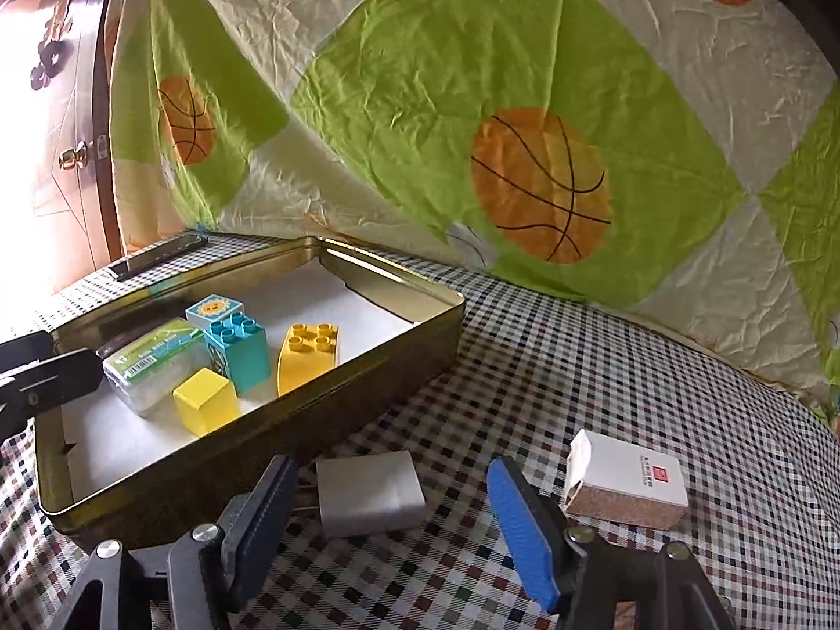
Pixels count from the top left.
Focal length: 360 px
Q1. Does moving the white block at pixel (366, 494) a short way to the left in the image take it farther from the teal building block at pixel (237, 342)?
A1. No

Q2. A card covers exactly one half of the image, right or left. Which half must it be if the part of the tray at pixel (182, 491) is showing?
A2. Right

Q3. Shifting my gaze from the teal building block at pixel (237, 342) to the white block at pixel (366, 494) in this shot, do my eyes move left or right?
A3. Right

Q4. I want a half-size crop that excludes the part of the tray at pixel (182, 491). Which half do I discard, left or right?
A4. Left

